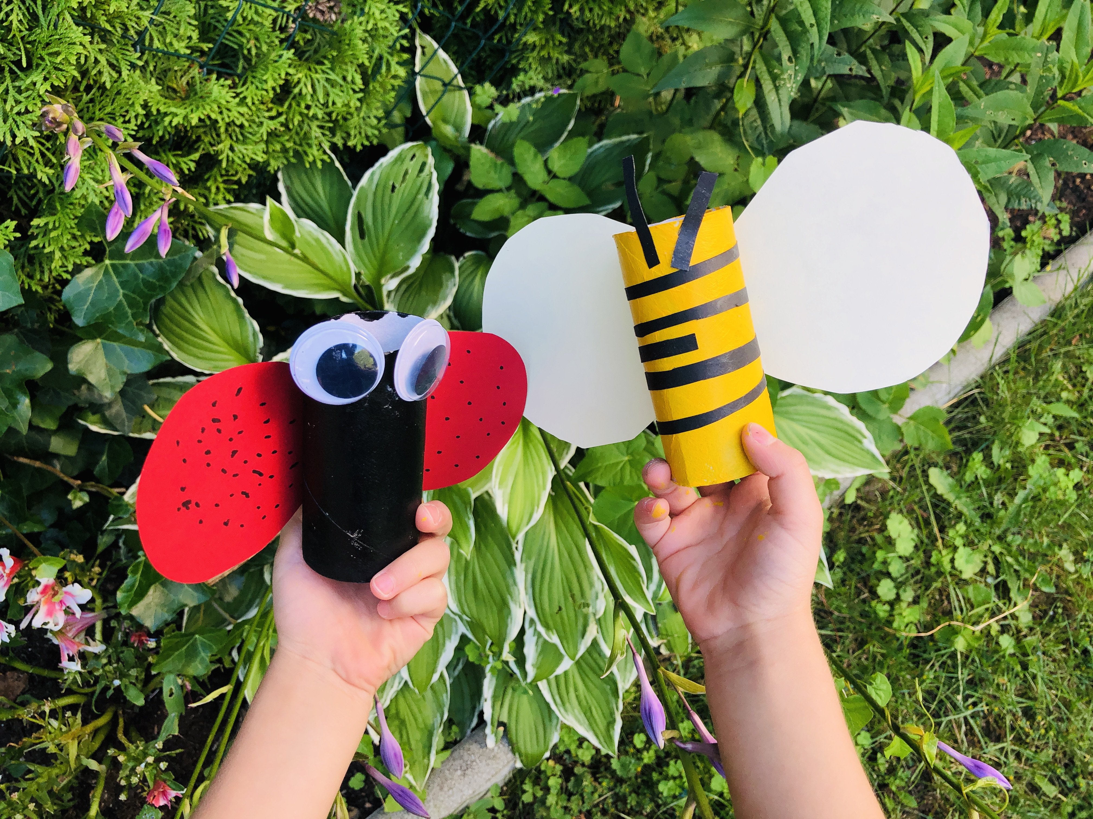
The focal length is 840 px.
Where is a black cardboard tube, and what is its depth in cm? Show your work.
Location: (361, 480)
Edges: (346, 580), (387, 353)
Span in pixels = sqrt((387 - 346)^2 + (580 - 353)^2) = 231 px
True span: about 8.3 cm
Distance from the camera = focal length * true span / span in pixels = 840 * 8.3 / 231 = 30.2 cm
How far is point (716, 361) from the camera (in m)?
0.308
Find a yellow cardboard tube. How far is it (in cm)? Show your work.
Location: (697, 350)
Edges: (678, 218), (719, 483)
Span in pixels = sqrt((719 - 678)^2 + (483 - 218)^2) = 268 px
True span: about 9.9 cm
Distance from the camera = focal length * true span / span in pixels = 840 * 9.9 / 268 = 31.0 cm
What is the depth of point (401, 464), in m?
0.302
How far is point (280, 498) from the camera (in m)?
0.317
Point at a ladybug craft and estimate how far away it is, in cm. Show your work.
Location: (327, 445)
Edges: (140, 526), (520, 363)
Span in pixels = sqrt((520 - 140)^2 + (526 - 363)^2) = 413 px
True span: about 14.8 cm
Distance from the camera = focal length * true span / span in pixels = 840 * 14.8 / 413 = 30.1 cm
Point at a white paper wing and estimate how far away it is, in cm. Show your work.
Location: (861, 259)
Edges: (802, 383), (920, 134)
Span in pixels = sqrt((920 - 802)^2 + (383 - 134)^2) = 276 px
True span: about 10.6 cm
Distance from the camera = focal length * true span / span in pixels = 840 * 10.6 / 276 = 32.3 cm
